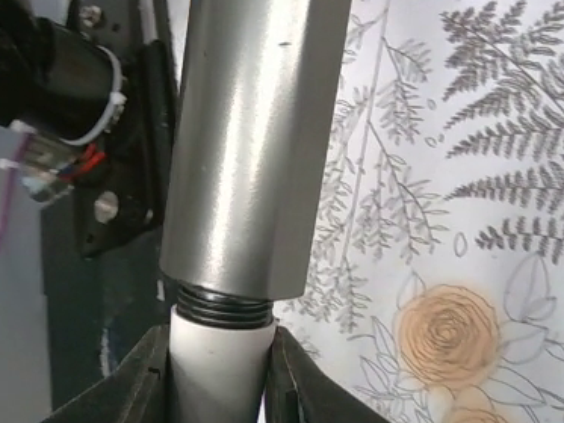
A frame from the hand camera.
As for the spot at pixel x=312, y=123 and the spot at pixel x=154, y=260, the farther away is the spot at pixel x=154, y=260.
In this photo, of the spot at pixel x=216, y=94 and the spot at pixel x=334, y=363, the one closer to the camera is the spot at pixel x=216, y=94.
The range from the camera to the spot at pixel x=239, y=32 is 11 centimeters.
The distance from the camera to the spot at pixel x=347, y=189 is 27 centimeters.
The spot at pixel x=354, y=216 has a depth from the camera of 27 centimeters.
